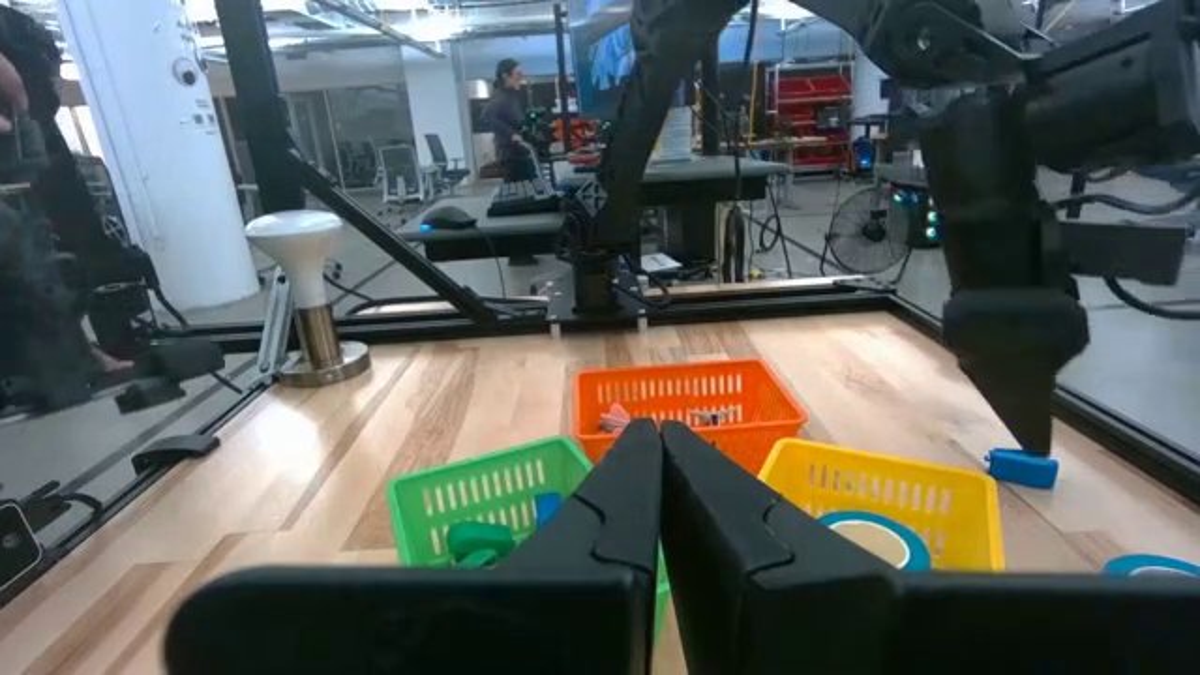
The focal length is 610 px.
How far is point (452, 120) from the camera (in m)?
3.98
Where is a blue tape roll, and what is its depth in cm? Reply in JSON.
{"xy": [910, 537], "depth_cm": 31.8}
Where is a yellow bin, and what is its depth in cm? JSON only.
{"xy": [934, 497], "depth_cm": 32.9}
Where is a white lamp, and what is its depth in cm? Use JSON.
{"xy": [293, 235], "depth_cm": 59.6}
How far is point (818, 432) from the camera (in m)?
0.49
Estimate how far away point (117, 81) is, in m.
2.97
